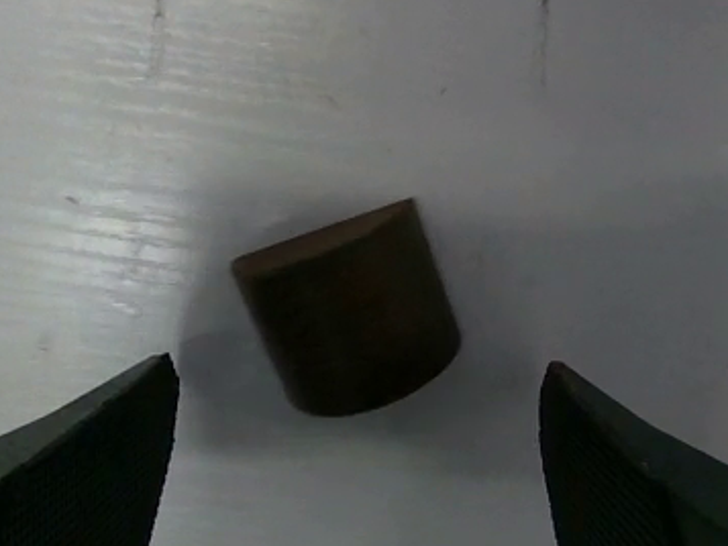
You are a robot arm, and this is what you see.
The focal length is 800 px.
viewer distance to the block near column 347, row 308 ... 0.13 metres
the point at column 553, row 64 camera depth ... 0.13 metres
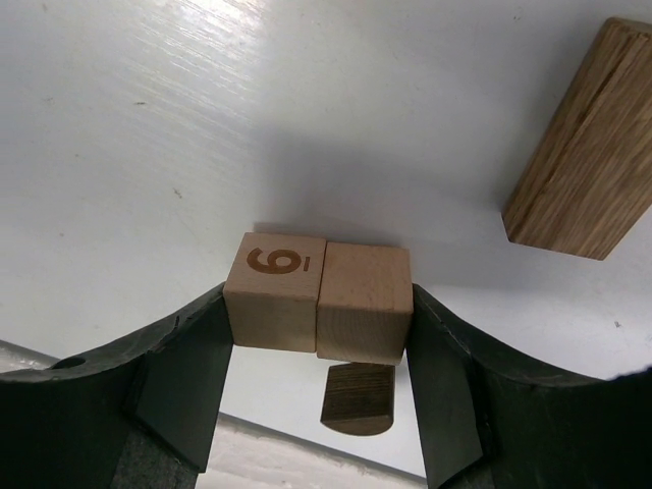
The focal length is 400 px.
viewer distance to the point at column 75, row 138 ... 0.13 metres
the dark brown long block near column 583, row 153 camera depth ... 0.10 metres
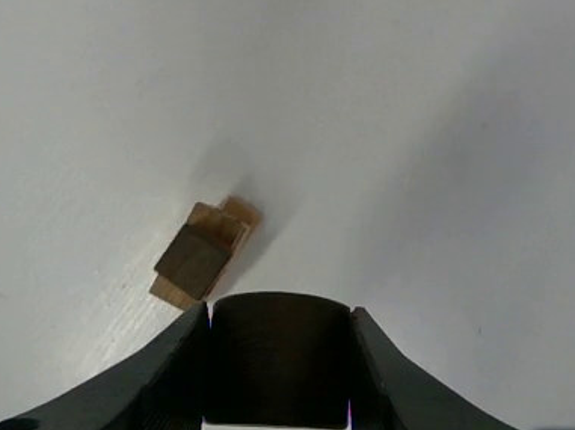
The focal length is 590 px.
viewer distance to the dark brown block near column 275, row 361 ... 0.13 metres
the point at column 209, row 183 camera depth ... 0.40 metres
